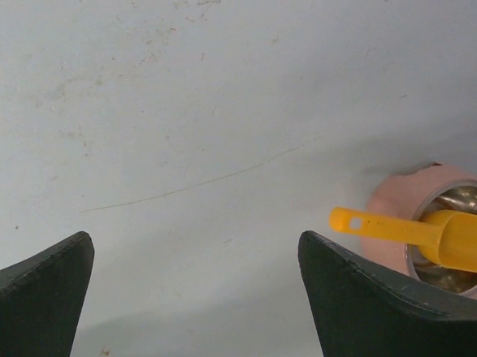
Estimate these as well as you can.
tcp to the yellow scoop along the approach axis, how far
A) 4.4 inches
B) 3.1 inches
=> A
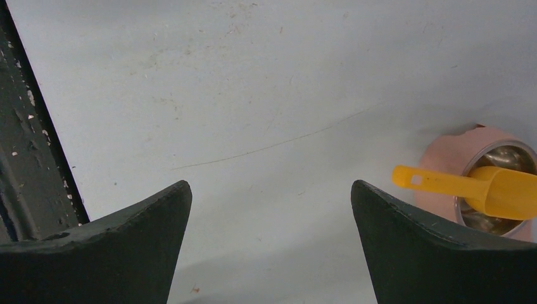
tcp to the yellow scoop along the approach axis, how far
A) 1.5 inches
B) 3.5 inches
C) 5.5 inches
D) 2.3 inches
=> B
